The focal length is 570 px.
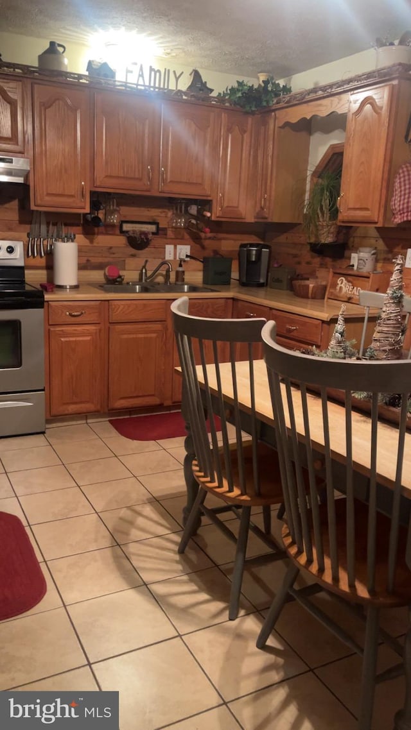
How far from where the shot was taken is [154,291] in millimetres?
4340

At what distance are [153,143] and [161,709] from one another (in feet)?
11.2

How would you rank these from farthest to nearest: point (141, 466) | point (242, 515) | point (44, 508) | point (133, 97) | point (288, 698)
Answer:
1. point (133, 97)
2. point (141, 466)
3. point (44, 508)
4. point (242, 515)
5. point (288, 698)

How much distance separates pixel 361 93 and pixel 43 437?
2.83 meters

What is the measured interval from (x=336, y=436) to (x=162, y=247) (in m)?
3.14

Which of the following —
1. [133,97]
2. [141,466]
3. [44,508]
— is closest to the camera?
[44,508]

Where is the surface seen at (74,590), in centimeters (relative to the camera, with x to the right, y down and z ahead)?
(-49, 84, 212)

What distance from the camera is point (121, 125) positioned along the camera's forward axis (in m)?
3.81

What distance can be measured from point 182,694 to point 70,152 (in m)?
3.19

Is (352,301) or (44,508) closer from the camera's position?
(44,508)

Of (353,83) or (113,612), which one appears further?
(353,83)

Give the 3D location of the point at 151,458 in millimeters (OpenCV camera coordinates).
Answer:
(-314, 541, 3322)

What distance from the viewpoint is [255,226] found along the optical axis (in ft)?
15.7

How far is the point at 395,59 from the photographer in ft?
10.5

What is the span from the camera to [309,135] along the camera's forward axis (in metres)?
4.25

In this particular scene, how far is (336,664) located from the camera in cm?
181

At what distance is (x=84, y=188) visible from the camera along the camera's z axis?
3.79 metres

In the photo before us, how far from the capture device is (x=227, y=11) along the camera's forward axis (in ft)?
10.5

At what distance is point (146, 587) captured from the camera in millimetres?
2156

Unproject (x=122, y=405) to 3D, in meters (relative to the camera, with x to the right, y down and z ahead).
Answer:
(-0.56, 0.28, 3.91)

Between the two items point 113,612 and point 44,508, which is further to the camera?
point 44,508

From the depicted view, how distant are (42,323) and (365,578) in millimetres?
2594

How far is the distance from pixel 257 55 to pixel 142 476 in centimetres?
293
